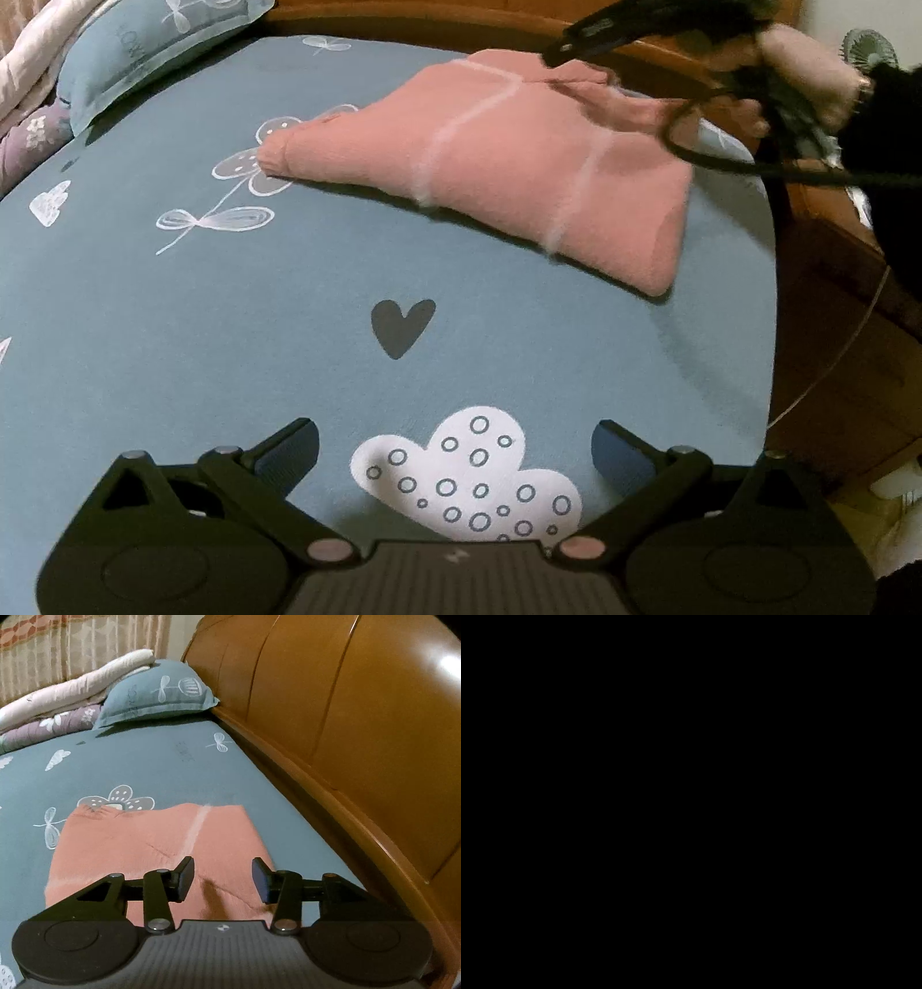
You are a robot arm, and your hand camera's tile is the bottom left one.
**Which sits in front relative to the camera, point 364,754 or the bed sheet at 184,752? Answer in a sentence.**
Of point 364,754 and the bed sheet at 184,752, nearest the camera position is point 364,754.

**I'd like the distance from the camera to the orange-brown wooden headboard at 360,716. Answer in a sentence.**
The orange-brown wooden headboard at 360,716 sits 0.210 m from the camera.

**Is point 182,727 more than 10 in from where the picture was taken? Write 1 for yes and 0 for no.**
1

